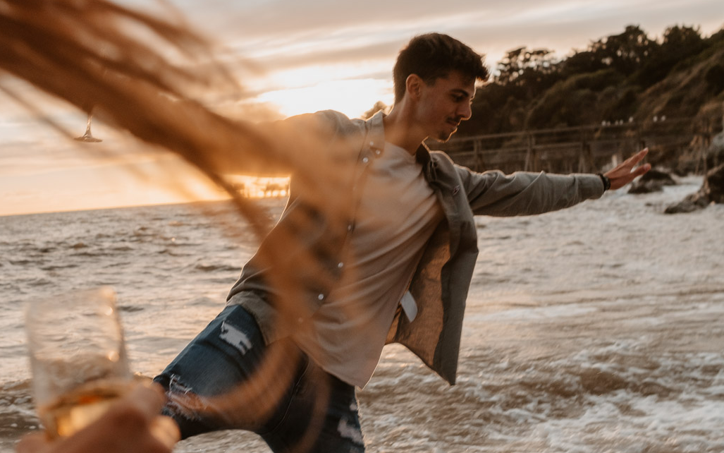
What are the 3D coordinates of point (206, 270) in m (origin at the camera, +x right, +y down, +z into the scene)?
(-3.63, 1.03, 16.77)

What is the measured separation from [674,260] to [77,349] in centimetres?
1357

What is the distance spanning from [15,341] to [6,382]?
98.9 inches

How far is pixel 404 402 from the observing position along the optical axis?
621cm

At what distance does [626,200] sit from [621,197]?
1322 mm

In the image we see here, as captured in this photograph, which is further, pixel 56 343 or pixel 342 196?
pixel 56 343

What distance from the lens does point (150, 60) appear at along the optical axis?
555 mm

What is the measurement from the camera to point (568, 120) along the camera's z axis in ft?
184

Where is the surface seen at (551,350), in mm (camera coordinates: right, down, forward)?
(1923, 1265, 7576)

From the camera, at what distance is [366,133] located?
335 centimetres

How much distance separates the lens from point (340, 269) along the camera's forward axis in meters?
2.89

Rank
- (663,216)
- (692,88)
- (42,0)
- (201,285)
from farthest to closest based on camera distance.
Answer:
(692,88)
(663,216)
(201,285)
(42,0)

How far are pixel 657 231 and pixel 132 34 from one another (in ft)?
63.6

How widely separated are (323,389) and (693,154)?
134ft

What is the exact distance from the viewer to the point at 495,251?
1767cm

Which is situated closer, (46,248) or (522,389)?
(522,389)

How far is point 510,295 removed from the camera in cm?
1142

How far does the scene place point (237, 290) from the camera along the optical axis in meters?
2.86

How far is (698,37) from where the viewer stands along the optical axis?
199 feet

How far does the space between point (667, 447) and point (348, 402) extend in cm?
293

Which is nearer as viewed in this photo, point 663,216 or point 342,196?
point 342,196

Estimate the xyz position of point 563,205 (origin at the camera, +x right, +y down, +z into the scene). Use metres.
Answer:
(1.10, -0.11, 4.10)

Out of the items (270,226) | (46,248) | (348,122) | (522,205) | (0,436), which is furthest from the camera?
(46,248)
